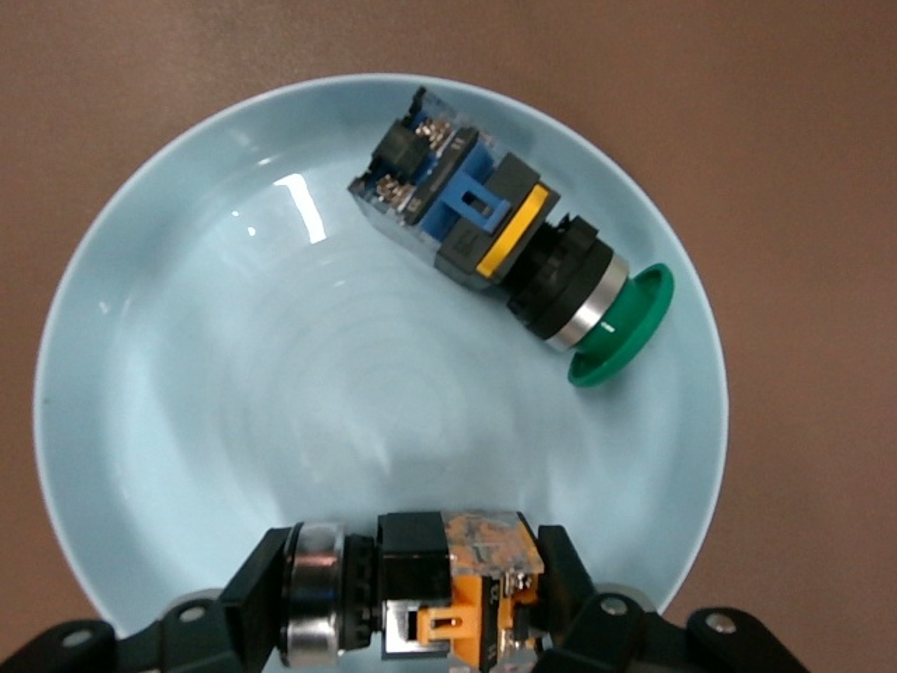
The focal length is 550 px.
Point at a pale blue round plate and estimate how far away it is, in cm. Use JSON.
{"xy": [168, 421], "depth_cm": 16.1}
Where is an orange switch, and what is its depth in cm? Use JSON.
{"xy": [435, 588], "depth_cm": 13.1}
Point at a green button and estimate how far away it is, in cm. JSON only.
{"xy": [513, 251], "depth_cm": 12.4}
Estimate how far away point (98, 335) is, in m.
0.151
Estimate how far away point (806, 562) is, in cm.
17.2
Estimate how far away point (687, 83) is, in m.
0.159
